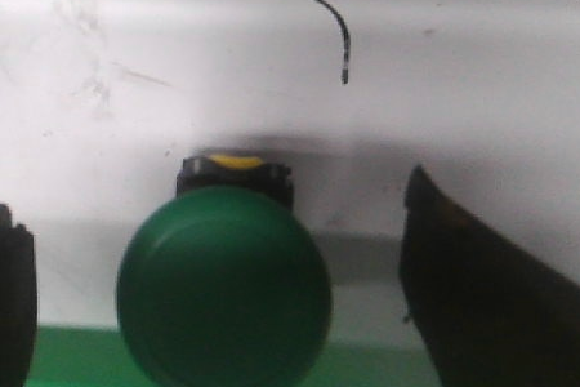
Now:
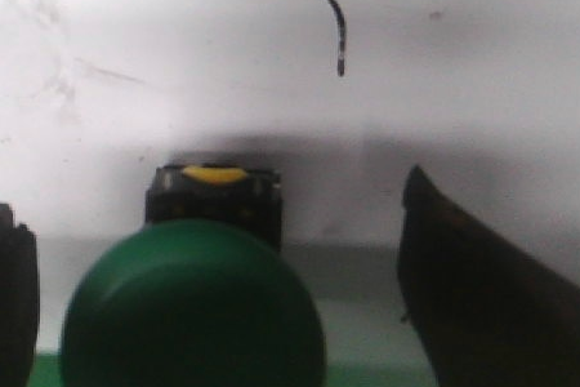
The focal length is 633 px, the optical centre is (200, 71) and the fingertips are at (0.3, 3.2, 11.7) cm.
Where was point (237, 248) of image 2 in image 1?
[260, 209]
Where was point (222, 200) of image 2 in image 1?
[243, 181]
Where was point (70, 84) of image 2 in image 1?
[106, 85]
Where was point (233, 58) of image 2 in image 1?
[250, 66]
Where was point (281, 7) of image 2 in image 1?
[294, 21]
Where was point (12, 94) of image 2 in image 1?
[54, 93]
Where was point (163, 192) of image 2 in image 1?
[192, 175]
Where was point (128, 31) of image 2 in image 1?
[159, 39]
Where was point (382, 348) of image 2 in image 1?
[378, 330]
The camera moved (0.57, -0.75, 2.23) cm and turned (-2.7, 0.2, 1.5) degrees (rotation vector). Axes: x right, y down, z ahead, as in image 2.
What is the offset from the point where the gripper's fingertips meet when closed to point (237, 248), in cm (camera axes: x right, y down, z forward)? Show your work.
Same point in image 1: (260, 209)
Lens distortion: small
With the camera's turn undone = (260, 209) rotated by (2.7, -0.2, -1.5) degrees = (260, 176)
Disparity in y = 176 − 248 = -72 px
Pixels from centre = 176 − 71 = 105 px
Depth = (focal length × move down − pixels from centre × move ahead) ÷ disparity = (633 × (-0.75) − 105 × 2.23) ÷ (-72) = (-474.75 − 234.15) ÷ (-72) = -708.9 ÷ (-72) = 9.8 cm
Right of the camera = (x − centre x) × depth ÷ focal length = (237 − 200) × 9.8 ÷ 633 = 0.6 cm
Down from the camera = (y − centre y) × depth ÷ focal length = (248 − 71) × 9.8 ÷ 633 = 2.7 cm
From the fingertips = (right, down, depth) − fingertips = (0.6, 2.7, 9.8) − (0.3, 3.2, 11.7) = (0.3, -0.5, -1.9) cm
Between the fingers? maybe
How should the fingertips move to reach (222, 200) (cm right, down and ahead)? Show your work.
Same point in image 1: (243, 181)
Lens distortion: small
With the camera's turn undone = (243, 181) rotated by (2.7, -0.2, -1.5) degrees = (243, 149)
Disparity in y = 149 − 200 = -51 px
Pixels from centre = 149 − 71 = 78 px
Depth = (focal length × move down − pixels from centre × move ahead) ÷ disparity = (633 × (-0.75) − 78 × 2.23) ÷ (-51) = (-474.75 − 173.94) ÷ (-51) = -648.69 ÷ (-51) = 12.7 cm
Right of the camera = (x − centre x) × depth ÷ focal length = (222 − 200) × 12.7 ÷ 633 = 0.4 cm
Down from the camera = (y − centre y) × depth ÷ focal length = (200 − 71) × 12.7 ÷ 633 = 2.6 cm
From the fingertips = (right, down, depth) − fingertips = (0.4, 2.6, 12.7) − (0.3, 3.2, 11.7) = (0.1, -0.6, 1.0) cm
Between the fingers? maybe
